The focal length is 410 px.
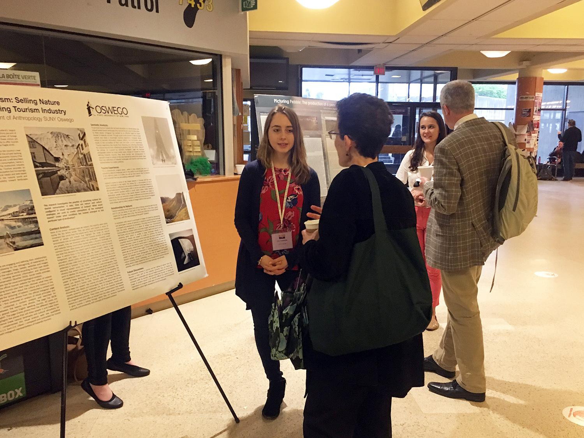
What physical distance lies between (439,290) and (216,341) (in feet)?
5.47

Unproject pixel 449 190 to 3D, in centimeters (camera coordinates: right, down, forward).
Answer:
(78, -14, 200)

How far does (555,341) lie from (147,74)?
3.92 metres

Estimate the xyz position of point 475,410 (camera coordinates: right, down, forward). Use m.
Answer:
(0.98, 1.02, 2.18)

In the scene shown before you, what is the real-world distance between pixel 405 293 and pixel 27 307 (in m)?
1.23

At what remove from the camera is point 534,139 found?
10.2 meters

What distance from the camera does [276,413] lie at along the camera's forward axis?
2.12 m

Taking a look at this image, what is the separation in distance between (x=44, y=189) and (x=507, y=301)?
3673mm

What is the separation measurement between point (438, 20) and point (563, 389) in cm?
450

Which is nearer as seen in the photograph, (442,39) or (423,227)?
(423,227)

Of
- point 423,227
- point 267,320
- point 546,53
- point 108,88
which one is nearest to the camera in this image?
point 267,320

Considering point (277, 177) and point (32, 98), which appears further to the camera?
point (277, 177)

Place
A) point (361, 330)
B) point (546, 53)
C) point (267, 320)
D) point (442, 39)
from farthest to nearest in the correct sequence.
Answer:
point (546, 53)
point (442, 39)
point (267, 320)
point (361, 330)

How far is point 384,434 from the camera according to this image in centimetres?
153

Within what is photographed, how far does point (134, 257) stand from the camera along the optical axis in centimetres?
167

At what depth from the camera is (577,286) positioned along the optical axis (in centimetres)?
400

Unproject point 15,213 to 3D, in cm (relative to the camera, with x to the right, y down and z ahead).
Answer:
(-90, -2, 133)

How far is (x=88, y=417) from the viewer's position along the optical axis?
212 cm

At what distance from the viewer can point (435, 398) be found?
2289mm

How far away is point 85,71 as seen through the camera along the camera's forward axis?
10.9ft

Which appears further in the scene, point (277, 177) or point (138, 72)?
point (138, 72)

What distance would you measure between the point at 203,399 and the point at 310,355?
1.16m

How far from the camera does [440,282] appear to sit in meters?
2.99
